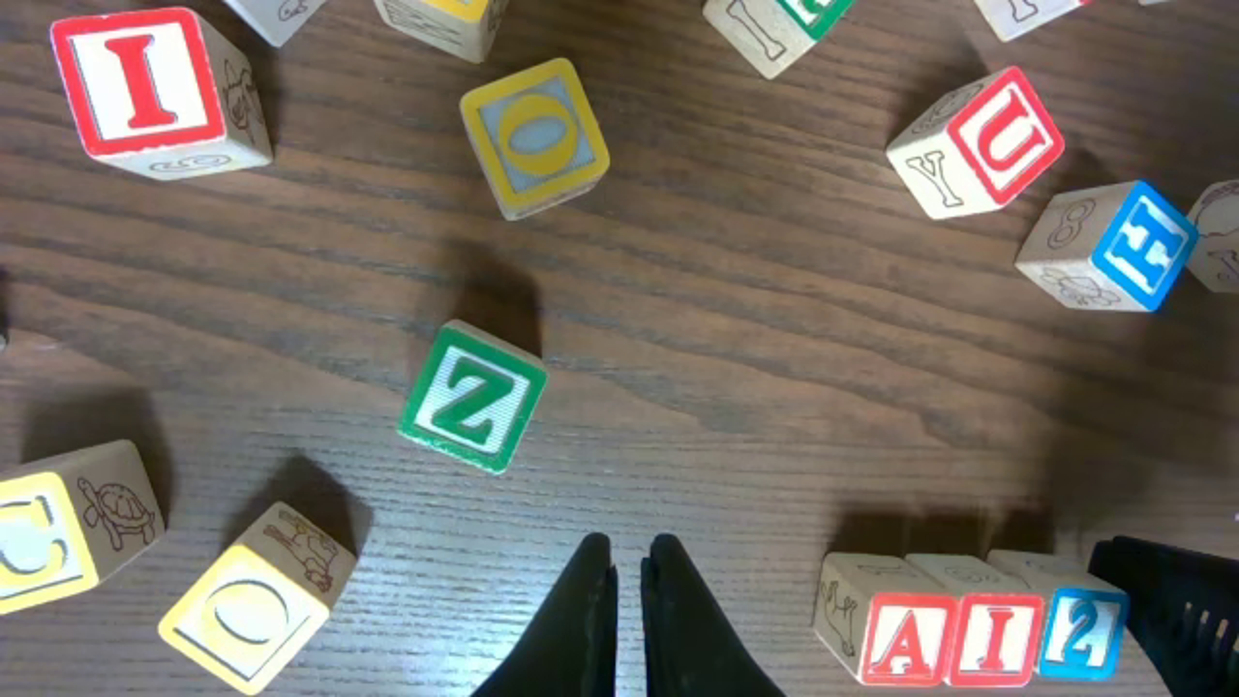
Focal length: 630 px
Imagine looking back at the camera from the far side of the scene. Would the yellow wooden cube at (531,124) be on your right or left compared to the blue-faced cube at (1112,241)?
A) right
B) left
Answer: A
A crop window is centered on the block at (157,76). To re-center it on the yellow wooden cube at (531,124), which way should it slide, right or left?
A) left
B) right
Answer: B
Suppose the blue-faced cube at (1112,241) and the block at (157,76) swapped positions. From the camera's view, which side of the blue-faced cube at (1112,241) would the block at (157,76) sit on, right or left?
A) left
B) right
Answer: B
